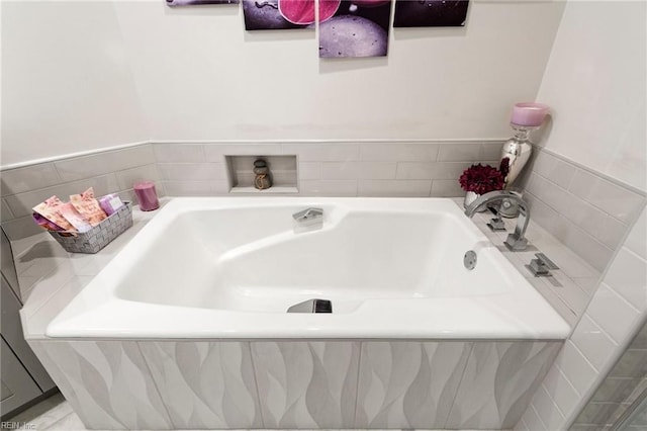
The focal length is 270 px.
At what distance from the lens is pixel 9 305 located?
88 centimetres

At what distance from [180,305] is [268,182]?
2.30 feet

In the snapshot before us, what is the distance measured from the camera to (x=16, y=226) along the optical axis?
108cm

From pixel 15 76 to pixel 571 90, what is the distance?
2.01 meters

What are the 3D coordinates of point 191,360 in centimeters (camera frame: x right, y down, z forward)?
(-38, 42, 79)

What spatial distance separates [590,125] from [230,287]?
1.61m

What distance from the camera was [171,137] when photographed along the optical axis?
1323 mm

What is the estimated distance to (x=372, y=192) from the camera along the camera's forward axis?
144 centimetres

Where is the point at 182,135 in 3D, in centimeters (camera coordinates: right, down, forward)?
(-68, -39, 132)

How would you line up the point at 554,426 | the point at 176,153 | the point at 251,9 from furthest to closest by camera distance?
the point at 176,153 > the point at 251,9 > the point at 554,426

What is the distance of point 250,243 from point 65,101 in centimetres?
93

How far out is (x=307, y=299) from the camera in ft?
4.58

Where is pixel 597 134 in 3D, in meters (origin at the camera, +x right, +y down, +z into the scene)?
(0.92, -0.27, 0.92)

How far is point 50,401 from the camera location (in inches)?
42.7

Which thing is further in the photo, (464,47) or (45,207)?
(464,47)

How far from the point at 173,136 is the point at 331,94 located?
78cm

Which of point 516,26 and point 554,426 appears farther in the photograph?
point 516,26

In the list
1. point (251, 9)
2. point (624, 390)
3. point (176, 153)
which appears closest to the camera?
point (624, 390)

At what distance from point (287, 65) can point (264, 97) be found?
0.17m

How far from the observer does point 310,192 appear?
144 cm

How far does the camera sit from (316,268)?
1.42m

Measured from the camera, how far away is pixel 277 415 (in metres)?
0.94

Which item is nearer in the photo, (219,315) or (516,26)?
(219,315)
